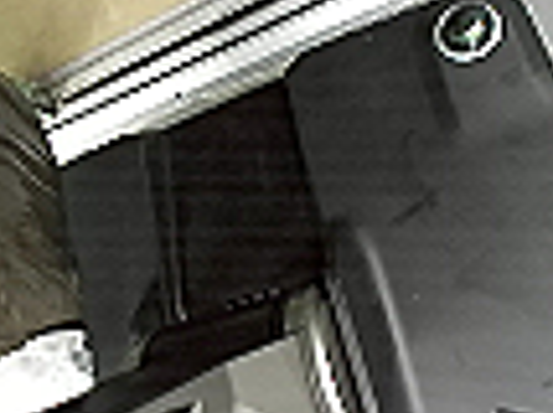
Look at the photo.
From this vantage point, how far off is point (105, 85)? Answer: 84.9 cm
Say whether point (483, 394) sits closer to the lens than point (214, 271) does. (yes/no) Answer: yes
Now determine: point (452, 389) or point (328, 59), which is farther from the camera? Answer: point (328, 59)
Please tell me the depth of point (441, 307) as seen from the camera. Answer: 38.6 cm
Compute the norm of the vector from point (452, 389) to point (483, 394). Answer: 2.3 cm
